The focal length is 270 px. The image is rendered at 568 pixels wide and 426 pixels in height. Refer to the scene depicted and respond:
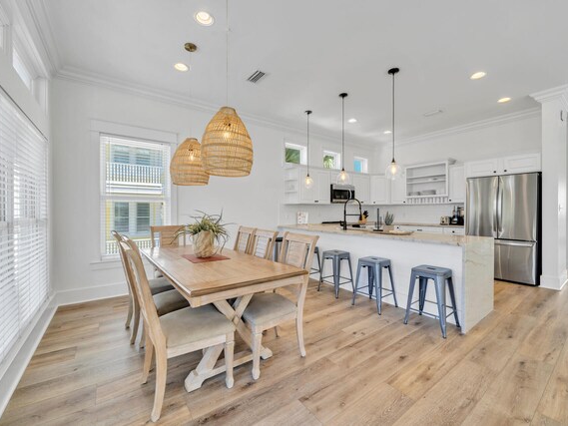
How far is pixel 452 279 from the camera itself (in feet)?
9.26

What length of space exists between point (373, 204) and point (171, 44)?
5542 mm

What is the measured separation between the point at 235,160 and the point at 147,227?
8.64ft

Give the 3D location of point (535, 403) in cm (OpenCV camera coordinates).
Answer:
(162, 122, 170)

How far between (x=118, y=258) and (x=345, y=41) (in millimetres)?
3977

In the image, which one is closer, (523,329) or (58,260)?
(523,329)

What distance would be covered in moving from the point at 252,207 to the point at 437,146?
4.42m

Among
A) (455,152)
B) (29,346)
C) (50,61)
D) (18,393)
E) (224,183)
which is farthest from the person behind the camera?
(455,152)

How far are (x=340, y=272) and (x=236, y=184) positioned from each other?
2370 millimetres

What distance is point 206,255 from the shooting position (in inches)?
104

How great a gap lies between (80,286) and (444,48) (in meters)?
5.24

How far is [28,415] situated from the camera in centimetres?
167

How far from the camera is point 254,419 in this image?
5.28 feet

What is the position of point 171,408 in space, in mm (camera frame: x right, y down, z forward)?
(-703, 1222, 1707)

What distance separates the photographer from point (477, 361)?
217cm

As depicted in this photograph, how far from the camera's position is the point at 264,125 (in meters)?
5.25

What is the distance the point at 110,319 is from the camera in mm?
3059

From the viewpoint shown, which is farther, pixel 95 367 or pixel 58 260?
pixel 58 260

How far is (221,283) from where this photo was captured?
1769 mm

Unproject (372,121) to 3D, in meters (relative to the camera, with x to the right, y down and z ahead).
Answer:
(1.76, -1.82, 5.33)

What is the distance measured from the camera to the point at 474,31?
2.62 m

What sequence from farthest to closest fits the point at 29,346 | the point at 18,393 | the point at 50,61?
the point at 50,61, the point at 29,346, the point at 18,393

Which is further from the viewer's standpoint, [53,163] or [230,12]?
[53,163]
